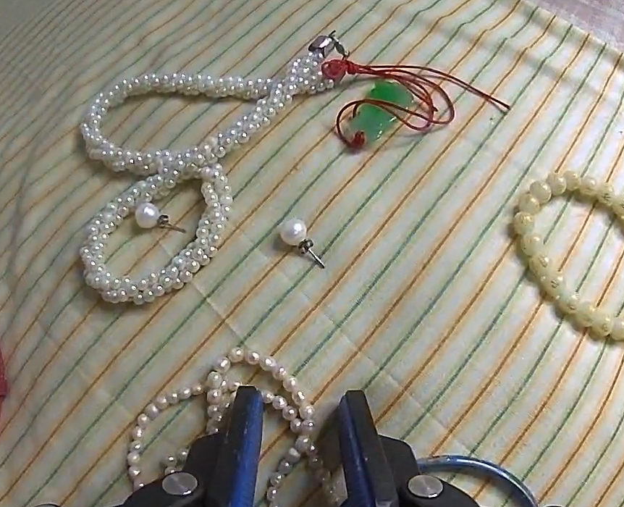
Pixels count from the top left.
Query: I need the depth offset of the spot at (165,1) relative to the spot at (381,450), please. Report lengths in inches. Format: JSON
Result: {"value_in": 4.3}
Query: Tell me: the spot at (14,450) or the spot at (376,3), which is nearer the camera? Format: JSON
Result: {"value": "spot at (14,450)"}
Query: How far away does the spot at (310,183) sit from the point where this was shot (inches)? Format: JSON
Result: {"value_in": 6.0}
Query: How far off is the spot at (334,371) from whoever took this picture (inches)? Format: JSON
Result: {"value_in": 5.0}
